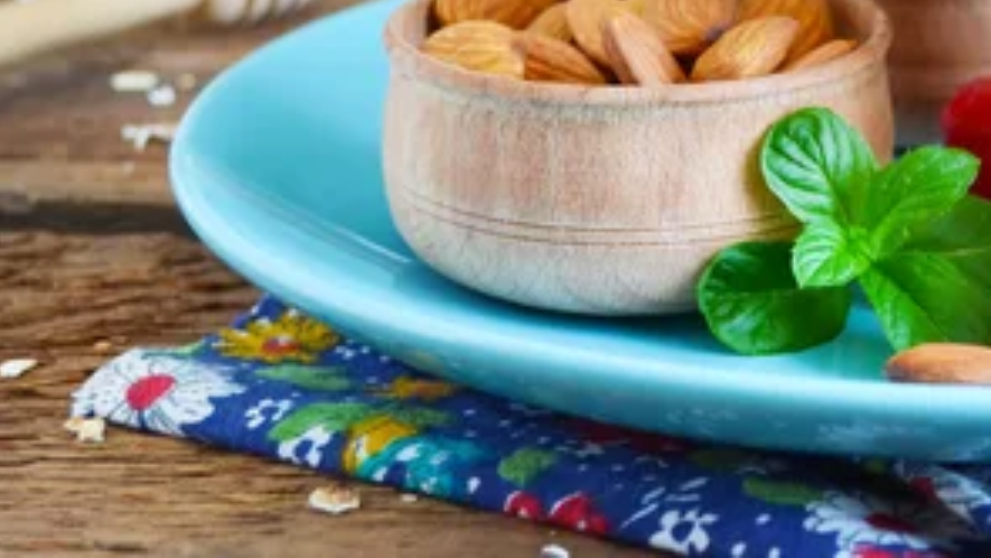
Prompt: Could you estimate how far the small wooden bowl at <599, 166> is from the camera (inches)?
Response: I'd say 20.3 inches.

Prompt: The pile of almonds — depth (inches)?
Response: About 21.1 inches.

Prompt: Could you estimate how far the spot at pixel <663, 146> is from the camera (inches)?
Response: I'd say 20.4 inches.

Prompt: What depth would a depth sensor at the camera report for the spot at pixel <811, 337> (inches)?
Response: Roughly 20.5 inches from the viewpoint.

